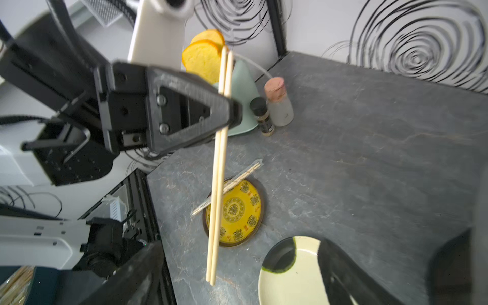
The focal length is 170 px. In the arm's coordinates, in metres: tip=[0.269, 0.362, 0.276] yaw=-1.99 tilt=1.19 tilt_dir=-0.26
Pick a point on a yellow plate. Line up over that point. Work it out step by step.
Yellow plate: at (243, 210)
Where the gripper would land: (299, 285)
Error right in the image ≈ -0.096 m
Error up in the image ≈ 0.130 m
Image right, in the arm's axes = (cos(yaw), sin(yaw)) = (cos(-1.99), sin(-1.99)) = (-0.407, -0.913)
Image up, in the arm's axes = (-sin(yaw), cos(yaw)) = (0.913, -0.407)
Move = error right · image right + error up · image up = -0.096 · (-0.407, -0.913) + 0.130 · (0.913, -0.407) = (0.158, 0.035) m
Target = tip + move = (0.269, 0.362) + (0.158, 0.035) = (0.427, 0.397) m
Distance to move = √(0.158² + 0.035²) = 0.162 m
Lined up already (within 0.02 m)? 0.162 ≥ 0.02, so no
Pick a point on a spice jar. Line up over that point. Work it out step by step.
Spice jar: at (258, 107)
Where the gripper would land: (299, 285)
Error right in the image ≈ -0.015 m
Error up in the image ≈ 0.311 m
Image right, in the arm's axes = (cos(yaw), sin(yaw)) = (cos(-1.99), sin(-1.99)) = (-0.407, -0.913)
Image up, in the arm's axes = (-sin(yaw), cos(yaw)) = (0.913, -0.407)
Move = error right · image right + error up · image up = -0.015 · (-0.407, -0.913) + 0.311 · (0.913, -0.407) = (0.290, -0.113) m
Target = tip + move = (0.269, 0.362) + (0.290, -0.113) = (0.559, 0.249) m
Distance to move = √(0.290² + (-0.113)²) = 0.311 m
Lined up already (within 0.02 m)? 0.311 ≥ 0.02, so no
